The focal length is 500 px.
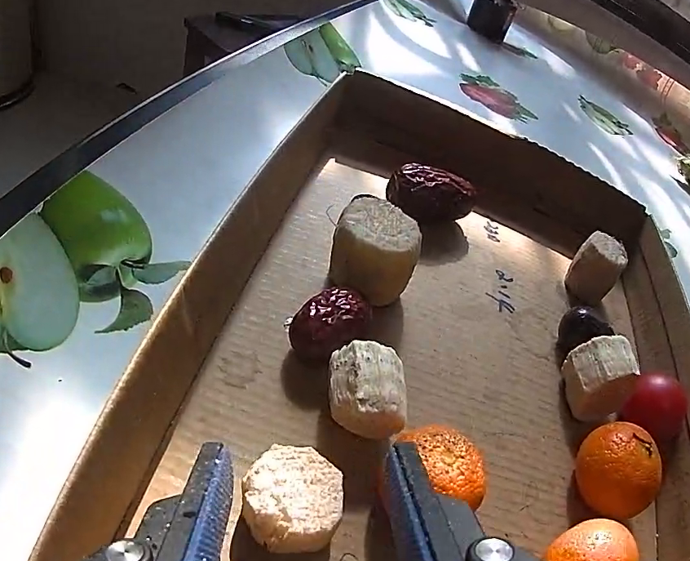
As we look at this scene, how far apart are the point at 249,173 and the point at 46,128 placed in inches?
62.26

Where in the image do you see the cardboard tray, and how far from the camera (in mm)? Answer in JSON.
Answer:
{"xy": [182, 346], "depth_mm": 136}

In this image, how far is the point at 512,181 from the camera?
0.914 feet

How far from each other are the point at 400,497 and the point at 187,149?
17.2cm

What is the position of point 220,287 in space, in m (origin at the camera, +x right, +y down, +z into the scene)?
(-0.040, 0.002, 0.159)

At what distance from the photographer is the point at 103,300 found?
6.23 inches

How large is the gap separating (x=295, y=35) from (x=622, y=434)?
0.299 metres

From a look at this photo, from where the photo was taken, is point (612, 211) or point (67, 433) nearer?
point (67, 433)

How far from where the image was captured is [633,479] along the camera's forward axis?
139 mm

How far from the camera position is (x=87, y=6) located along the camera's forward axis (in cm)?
140.0

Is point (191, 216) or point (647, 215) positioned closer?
point (191, 216)

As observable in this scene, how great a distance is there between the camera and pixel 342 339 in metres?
0.162

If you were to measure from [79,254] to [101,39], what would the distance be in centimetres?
174.1

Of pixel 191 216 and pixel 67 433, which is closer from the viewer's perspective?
pixel 67 433

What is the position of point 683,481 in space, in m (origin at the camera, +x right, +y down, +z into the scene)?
(0.143, 0.079, 0.162)

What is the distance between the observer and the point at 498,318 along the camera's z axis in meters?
0.209

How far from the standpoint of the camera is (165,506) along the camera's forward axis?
8.8cm

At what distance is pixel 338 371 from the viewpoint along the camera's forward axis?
146 millimetres
